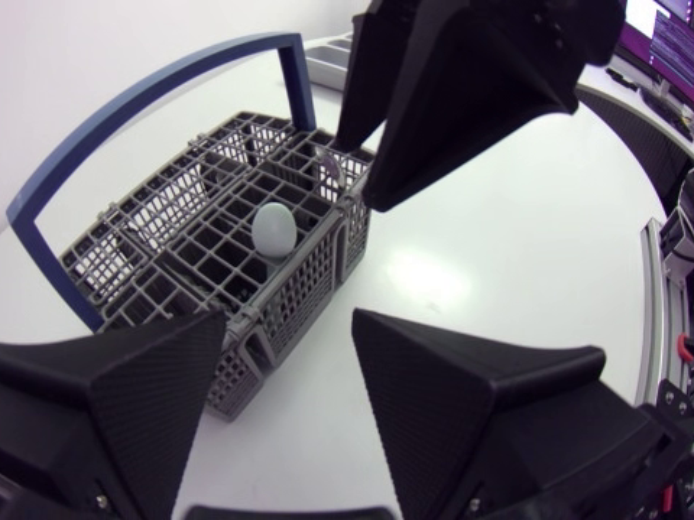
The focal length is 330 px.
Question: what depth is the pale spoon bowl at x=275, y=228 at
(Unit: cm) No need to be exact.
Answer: 17cm.

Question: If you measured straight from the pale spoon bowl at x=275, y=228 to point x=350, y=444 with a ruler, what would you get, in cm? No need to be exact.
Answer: 18cm.

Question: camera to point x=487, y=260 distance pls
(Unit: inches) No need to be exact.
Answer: 13in.

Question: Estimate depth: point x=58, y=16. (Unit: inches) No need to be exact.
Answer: 10in.

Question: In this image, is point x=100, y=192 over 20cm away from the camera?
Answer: Yes.

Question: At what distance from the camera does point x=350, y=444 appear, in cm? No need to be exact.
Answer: 23cm.

